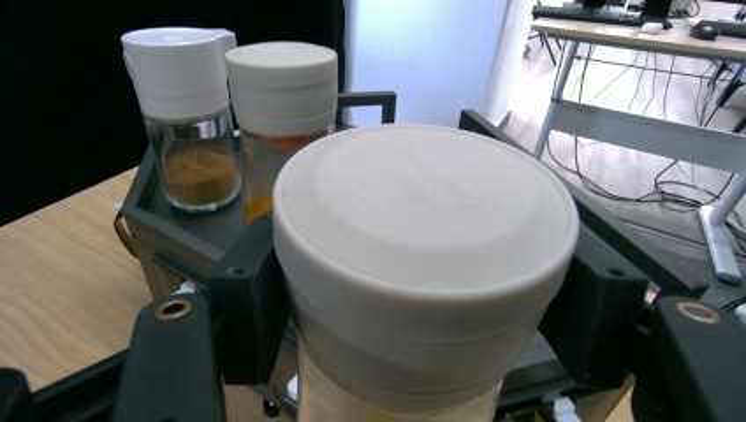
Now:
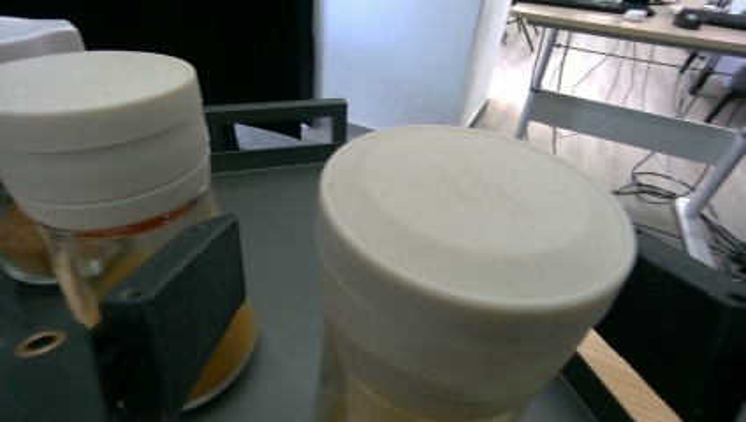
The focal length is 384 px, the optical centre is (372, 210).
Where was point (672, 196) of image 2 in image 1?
[697, 204]
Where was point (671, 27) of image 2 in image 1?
[687, 38]
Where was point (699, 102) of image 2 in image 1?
[726, 113]
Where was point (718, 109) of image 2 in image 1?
[745, 120]
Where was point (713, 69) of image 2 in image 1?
[740, 80]
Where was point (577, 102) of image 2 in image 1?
[598, 112]
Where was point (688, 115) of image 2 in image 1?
[712, 124]
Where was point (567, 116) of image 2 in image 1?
[588, 126]
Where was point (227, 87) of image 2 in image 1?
hidden
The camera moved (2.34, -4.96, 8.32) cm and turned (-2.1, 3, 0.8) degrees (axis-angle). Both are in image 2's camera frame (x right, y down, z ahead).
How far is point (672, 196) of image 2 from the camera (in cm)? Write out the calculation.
In image 1: (697, 204)
Lens distortion: small
Corrected for the turn = (697, 204) rotated by (2.1, -3, -0.8) degrees = (664, 186)
Parallax in y = 186 - 196 = -10 px
Pixels from centre = 186 - 210 = -24 px
Depth = (focal length × move down - pixels from centre × move ahead) / parallax = (384 × (-4.96) - (-24) × 8.32) / (-10) = (-1904.64 - (-199.68)) / (-10) = -1704.96 / (-10) = 170.5 cm
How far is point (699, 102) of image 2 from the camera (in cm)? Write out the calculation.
In image 1: (726, 113)
Lens distortion: small
Corrected for the turn = (726, 113) rotated by (2.1, -3, -0.8) degrees = (692, 98)
Parallax in x = 692 - 699 = -7 px, too small to triangulate
Depth ≈ 260.1 cm
